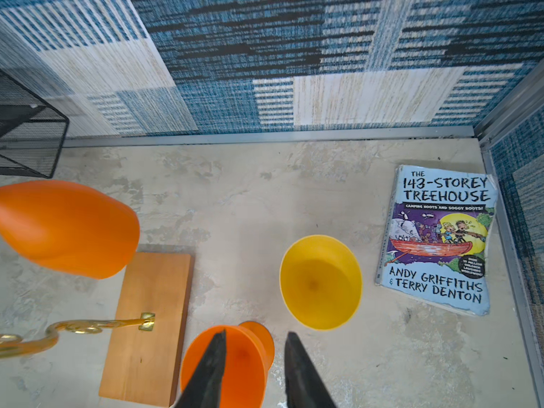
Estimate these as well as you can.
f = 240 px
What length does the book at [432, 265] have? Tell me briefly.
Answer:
Best guess, 7.7 inches.
